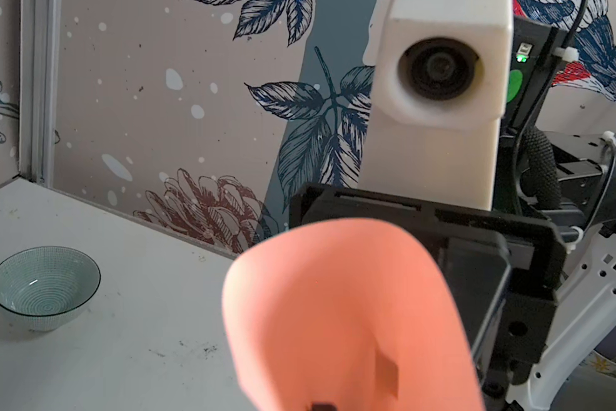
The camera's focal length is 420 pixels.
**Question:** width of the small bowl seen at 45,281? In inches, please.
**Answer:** 4.1 inches.

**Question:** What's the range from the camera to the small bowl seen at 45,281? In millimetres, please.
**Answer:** 542 millimetres.

